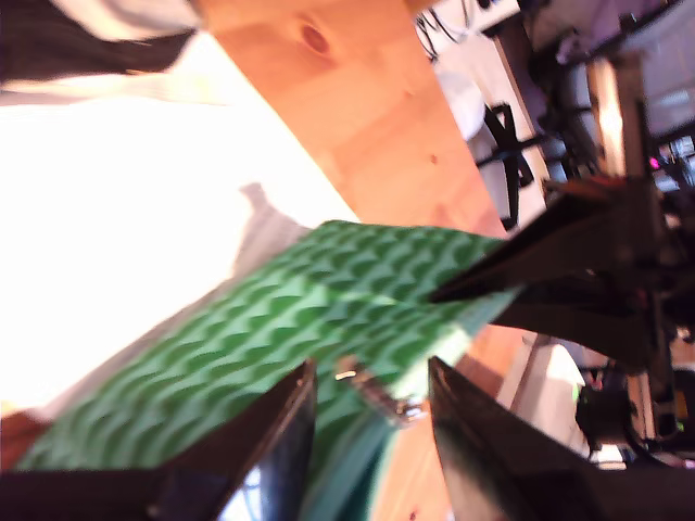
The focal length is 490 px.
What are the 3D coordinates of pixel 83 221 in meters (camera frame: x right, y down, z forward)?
(-0.121, -0.020, 0.220)

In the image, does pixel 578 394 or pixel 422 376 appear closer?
pixel 422 376

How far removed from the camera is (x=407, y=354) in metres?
0.170

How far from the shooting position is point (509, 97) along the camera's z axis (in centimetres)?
269.5

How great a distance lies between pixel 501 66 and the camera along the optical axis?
268.0 centimetres

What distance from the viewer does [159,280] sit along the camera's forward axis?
24.1cm

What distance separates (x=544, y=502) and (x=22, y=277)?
209 mm

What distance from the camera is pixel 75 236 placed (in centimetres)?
21.6

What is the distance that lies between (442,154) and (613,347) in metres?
0.307

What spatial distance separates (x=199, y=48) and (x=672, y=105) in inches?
90.10

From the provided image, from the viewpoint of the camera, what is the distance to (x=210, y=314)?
0.748 ft

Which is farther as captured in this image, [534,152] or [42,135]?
[534,152]

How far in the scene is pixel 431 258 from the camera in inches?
9.79

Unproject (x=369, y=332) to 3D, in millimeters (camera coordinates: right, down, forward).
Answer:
(6, 26, 195)

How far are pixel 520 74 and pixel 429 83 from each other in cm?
275.2

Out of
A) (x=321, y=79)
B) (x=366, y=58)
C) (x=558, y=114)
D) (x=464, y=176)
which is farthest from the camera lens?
(x=558, y=114)

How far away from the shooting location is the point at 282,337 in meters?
0.203

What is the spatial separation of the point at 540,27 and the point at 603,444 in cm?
308.3

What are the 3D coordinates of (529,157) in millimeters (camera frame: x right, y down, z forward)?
(987, -615, 2792)

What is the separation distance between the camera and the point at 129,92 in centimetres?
24.7

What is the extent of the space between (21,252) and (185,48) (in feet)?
0.464

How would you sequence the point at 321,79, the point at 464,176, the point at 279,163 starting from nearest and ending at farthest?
the point at 279,163 < the point at 321,79 < the point at 464,176

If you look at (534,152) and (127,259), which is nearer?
(127,259)
